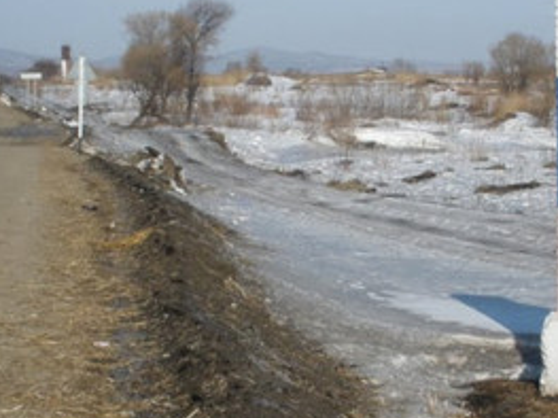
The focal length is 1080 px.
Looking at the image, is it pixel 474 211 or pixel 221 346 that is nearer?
pixel 221 346

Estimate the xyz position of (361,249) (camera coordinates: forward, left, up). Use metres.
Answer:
(15.59, -1.20, -0.59)

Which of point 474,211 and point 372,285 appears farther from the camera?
point 474,211

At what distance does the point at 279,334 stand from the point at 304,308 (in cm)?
171

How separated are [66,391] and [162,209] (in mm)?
8874

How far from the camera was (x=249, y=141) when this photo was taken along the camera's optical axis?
128 ft

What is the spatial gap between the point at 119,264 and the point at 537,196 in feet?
39.0

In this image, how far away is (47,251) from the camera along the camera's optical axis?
12.8 m

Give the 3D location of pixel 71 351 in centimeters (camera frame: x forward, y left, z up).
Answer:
(800, 153, -105)

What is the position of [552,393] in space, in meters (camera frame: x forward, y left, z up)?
(7.62, -1.97, -1.33)

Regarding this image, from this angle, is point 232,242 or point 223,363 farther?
point 232,242

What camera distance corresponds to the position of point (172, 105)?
173 ft

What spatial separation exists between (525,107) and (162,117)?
16.6m

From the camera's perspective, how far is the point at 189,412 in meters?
6.29

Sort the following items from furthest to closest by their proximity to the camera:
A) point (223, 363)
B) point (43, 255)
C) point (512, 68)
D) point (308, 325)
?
point (512, 68) > point (43, 255) > point (308, 325) > point (223, 363)

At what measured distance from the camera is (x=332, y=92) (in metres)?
68.9

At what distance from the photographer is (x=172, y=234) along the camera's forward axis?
42.9 feet

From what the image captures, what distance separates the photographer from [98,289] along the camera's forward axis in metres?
10.4

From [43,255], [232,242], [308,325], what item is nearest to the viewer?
[308,325]

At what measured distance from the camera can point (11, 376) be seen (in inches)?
287

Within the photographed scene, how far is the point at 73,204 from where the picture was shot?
1791 centimetres

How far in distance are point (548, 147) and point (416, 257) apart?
20.8 metres

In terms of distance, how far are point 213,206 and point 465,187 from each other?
620cm
